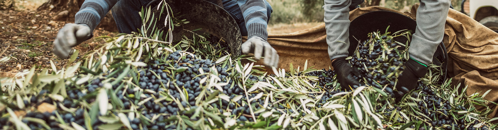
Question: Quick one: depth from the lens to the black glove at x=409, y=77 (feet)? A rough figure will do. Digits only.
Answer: 4

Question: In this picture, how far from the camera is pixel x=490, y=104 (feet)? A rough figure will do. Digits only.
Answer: 4

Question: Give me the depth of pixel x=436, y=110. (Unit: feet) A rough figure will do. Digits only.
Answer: 4

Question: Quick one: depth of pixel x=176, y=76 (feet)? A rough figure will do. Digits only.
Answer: 3

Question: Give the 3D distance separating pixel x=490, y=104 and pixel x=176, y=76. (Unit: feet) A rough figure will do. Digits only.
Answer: 5

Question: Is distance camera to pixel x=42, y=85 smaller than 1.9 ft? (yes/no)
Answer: no

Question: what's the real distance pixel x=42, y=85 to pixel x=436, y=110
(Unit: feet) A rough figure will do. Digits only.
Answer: 5

